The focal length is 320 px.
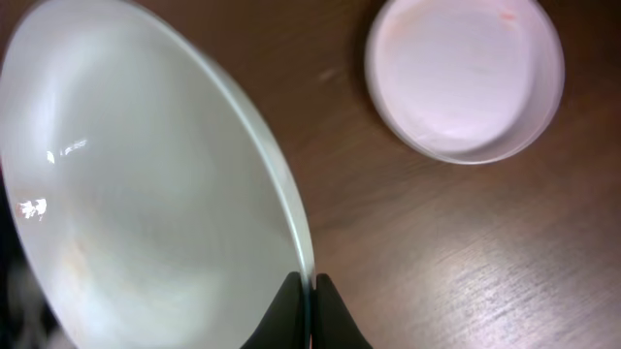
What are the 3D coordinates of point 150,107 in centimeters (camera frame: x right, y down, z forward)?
(-6.1, -2.6, 12.2)

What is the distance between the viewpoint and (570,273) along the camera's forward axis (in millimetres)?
309

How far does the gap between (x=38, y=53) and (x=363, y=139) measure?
244 mm

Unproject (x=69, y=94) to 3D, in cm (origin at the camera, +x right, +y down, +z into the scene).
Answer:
(-9.8, -3.3, 12.8)

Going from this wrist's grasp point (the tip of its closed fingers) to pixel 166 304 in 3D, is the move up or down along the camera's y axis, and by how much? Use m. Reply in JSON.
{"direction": "down", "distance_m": 0.026}

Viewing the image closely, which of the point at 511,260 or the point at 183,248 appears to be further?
the point at 511,260

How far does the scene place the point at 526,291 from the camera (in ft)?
1.002

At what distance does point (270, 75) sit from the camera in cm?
30.4

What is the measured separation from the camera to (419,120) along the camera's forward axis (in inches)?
12.03

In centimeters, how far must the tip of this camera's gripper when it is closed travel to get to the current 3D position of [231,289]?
5.1

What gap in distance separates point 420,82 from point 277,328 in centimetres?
29.7

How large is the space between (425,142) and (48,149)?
281mm

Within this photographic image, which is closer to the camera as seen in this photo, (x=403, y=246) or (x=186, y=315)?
(x=186, y=315)

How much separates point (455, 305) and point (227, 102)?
11.70 inches

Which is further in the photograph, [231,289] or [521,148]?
[521,148]

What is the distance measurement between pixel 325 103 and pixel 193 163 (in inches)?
7.94

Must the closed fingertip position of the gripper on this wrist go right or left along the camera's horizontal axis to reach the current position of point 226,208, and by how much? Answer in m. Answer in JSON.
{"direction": "left", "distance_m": 0.032}

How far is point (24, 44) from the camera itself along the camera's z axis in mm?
117

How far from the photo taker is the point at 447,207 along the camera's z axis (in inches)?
12.04

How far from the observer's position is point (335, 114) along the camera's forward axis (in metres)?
0.305

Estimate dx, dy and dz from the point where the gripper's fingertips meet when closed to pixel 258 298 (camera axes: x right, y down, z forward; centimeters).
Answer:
(-1.9, 1.5, 3.1)

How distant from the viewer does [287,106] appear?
30.3cm

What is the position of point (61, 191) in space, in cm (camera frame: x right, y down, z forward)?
(-11.5, 0.8, 14.6)

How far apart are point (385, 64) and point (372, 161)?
0.309 feet

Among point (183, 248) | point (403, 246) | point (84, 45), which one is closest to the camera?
point (84, 45)

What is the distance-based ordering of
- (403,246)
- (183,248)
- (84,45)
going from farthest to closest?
1. (403,246)
2. (183,248)
3. (84,45)

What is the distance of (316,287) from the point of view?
8.3 cm
